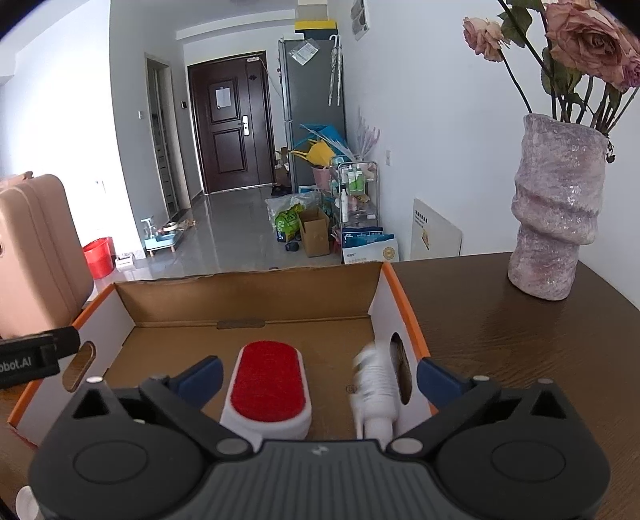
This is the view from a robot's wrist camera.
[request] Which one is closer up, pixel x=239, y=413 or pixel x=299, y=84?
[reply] pixel x=239, y=413
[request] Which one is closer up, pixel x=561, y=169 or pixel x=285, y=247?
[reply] pixel x=561, y=169
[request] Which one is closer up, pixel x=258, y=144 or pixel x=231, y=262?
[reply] pixel x=231, y=262
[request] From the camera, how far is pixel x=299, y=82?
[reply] approx. 7.2 feet
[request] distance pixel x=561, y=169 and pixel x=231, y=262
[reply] approx. 7.3 feet
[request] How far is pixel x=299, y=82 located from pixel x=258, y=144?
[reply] approx. 6.4 feet
